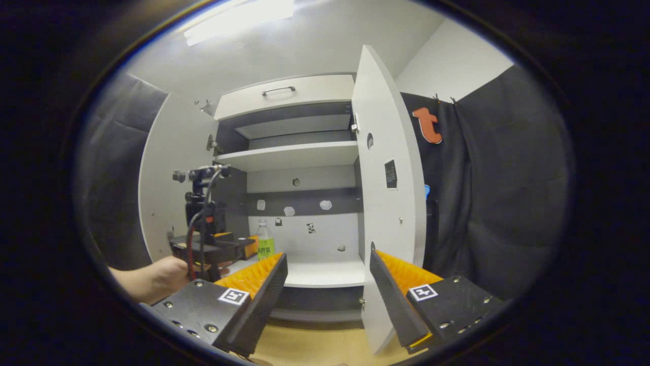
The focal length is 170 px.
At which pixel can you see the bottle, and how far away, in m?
[263, 241], 0.445 m

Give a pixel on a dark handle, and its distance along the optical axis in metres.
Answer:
(292,88), 0.435 metres

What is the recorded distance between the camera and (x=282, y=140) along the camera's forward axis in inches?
27.76

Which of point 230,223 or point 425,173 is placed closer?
point 230,223

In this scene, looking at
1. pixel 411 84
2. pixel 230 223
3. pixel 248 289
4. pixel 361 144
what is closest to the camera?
pixel 248 289

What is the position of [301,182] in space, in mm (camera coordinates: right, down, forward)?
(-105, -20, 711)

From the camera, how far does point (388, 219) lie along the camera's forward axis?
9.18 inches

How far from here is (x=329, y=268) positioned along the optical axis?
0.551 metres

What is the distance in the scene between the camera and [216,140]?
43.7cm

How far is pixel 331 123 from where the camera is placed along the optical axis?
2.020 feet

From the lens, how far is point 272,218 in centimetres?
69.2

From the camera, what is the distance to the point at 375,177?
0.300 meters

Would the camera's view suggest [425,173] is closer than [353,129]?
No

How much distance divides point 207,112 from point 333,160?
93.4 cm

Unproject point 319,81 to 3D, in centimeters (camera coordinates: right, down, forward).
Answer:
(-2.1, -41.0, 44.9)

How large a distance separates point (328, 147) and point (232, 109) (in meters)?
0.375

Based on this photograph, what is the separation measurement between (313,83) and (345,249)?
0.764 meters

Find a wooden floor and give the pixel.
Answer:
(314, 345)

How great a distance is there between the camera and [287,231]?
693 millimetres

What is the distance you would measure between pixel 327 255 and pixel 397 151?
646 millimetres
